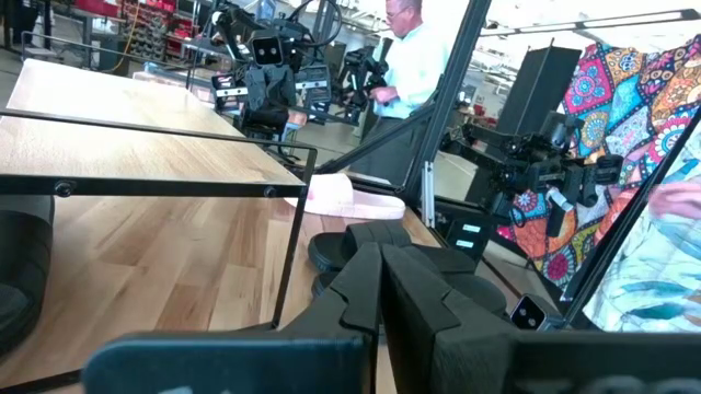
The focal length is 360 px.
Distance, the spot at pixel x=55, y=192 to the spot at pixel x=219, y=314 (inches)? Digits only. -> 7.0
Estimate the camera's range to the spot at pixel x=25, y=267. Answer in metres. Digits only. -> 0.265
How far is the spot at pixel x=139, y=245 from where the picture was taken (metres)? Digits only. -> 0.373
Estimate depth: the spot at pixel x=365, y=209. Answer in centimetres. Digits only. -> 65.1
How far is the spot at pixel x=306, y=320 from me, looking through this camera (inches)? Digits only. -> 2.5
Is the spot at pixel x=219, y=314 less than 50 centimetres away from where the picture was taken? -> yes
